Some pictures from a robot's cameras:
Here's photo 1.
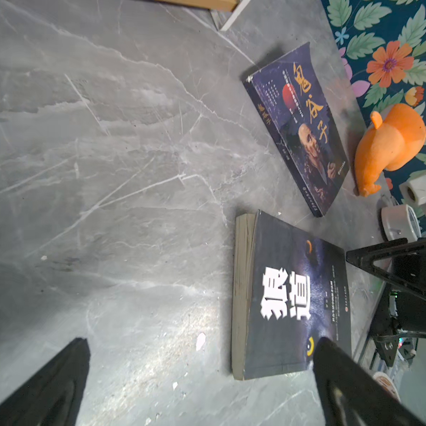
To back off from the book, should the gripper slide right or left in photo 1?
Left
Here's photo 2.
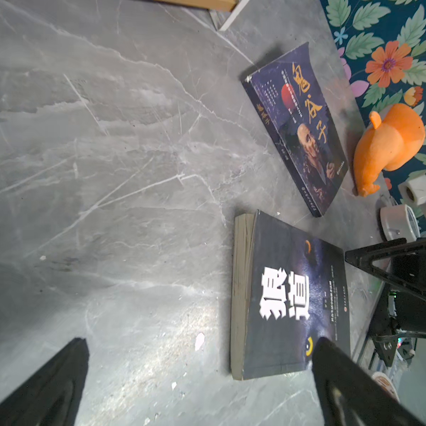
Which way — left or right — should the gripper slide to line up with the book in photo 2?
Right
